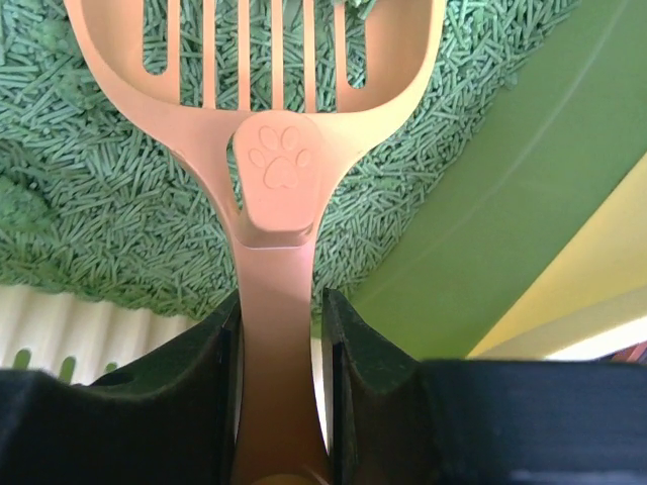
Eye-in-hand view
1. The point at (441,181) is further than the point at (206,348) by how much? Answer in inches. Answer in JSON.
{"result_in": 4.5}
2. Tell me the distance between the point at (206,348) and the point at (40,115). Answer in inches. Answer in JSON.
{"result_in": 4.4}
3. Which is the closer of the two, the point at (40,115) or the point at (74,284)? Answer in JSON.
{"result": "point at (40,115)"}
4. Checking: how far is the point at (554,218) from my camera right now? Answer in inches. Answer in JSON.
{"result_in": 6.1}
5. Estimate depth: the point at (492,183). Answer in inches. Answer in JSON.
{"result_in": 7.2}
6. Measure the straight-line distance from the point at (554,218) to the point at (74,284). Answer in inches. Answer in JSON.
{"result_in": 7.8}
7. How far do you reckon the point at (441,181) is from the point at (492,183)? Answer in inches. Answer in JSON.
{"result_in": 1.0}
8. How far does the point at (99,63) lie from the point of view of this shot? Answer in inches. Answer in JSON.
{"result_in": 4.0}
